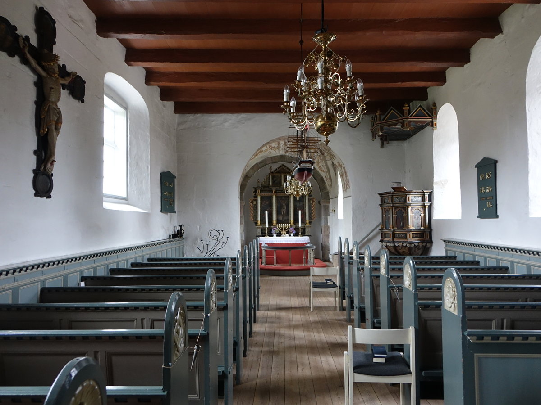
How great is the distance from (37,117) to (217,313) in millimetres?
2477

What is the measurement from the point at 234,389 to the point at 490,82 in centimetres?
515

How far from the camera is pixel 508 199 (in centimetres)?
508

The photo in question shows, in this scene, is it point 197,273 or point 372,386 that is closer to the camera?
point 372,386

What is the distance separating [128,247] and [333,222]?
946cm

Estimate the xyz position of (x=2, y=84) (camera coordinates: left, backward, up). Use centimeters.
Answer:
(215, -318, 95)

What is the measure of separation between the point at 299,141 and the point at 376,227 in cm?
265

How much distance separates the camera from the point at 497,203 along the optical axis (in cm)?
534

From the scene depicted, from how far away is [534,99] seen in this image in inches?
182

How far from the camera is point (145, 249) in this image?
6.49m

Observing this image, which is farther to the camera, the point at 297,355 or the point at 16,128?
the point at 297,355

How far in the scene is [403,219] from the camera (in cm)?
762

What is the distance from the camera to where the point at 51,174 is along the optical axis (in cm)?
382

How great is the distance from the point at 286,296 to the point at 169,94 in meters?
4.66

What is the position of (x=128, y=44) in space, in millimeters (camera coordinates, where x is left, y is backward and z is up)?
(2135, -5949, 2372)

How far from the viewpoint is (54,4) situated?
13.3ft

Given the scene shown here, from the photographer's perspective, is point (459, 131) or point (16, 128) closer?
point (16, 128)

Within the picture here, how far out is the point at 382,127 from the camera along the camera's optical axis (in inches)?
307

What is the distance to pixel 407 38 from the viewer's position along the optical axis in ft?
18.1

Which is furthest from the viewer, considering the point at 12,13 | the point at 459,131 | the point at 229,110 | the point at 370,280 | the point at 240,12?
the point at 229,110

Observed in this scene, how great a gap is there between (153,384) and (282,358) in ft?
8.49

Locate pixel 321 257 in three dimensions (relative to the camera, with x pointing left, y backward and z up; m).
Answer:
(-2.04, -15.77, -2.20)

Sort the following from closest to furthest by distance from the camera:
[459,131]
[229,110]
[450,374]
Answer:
[450,374]
[459,131]
[229,110]
